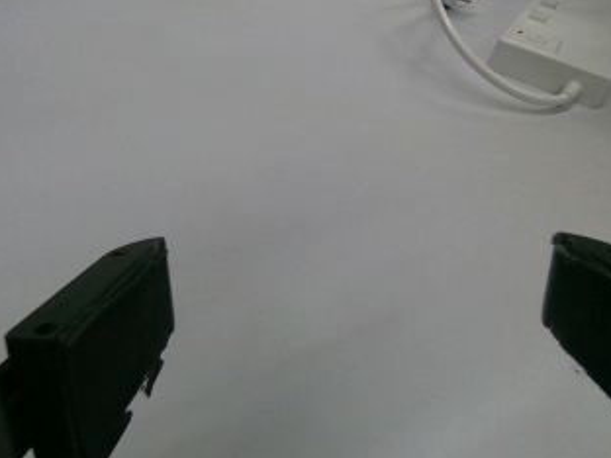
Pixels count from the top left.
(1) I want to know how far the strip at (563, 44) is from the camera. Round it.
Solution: 33 cm
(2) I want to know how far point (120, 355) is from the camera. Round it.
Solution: 7 cm
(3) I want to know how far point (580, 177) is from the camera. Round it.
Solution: 26 cm
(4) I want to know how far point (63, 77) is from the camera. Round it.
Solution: 27 cm
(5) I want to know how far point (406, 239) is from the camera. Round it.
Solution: 21 cm
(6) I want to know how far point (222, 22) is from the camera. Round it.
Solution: 35 cm
